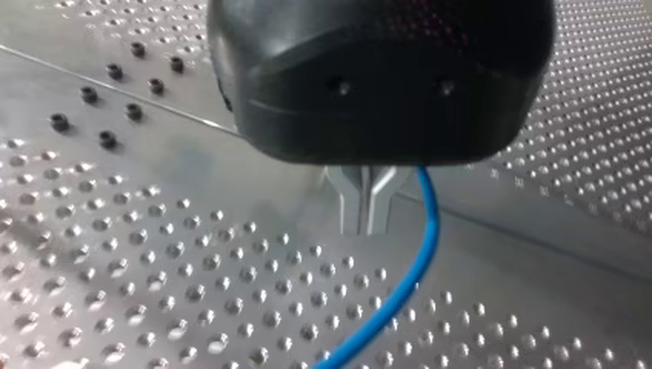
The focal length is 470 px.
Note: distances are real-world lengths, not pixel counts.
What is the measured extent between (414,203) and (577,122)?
0.221m

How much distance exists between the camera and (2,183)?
0.247 meters

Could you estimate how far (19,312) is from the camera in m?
0.207

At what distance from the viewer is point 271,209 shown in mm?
280

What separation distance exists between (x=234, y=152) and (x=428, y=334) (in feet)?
0.529

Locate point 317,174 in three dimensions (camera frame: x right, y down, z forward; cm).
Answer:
(-0.8, -1.3, 30.8)

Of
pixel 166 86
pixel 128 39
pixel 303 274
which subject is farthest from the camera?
pixel 128 39

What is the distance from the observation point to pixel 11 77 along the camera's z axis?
297 mm

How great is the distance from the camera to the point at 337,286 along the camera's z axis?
256 mm

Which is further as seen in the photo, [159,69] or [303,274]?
[159,69]

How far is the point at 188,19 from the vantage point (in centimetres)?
38.7

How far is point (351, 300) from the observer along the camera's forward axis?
25.3 cm

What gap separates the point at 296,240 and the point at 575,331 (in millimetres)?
173

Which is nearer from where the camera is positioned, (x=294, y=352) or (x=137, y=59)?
(x=294, y=352)

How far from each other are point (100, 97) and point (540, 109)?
36.4 centimetres

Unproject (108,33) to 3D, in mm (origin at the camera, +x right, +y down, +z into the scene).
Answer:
(-165, -120, 350)

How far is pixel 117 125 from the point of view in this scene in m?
0.293

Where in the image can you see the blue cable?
(419,254)
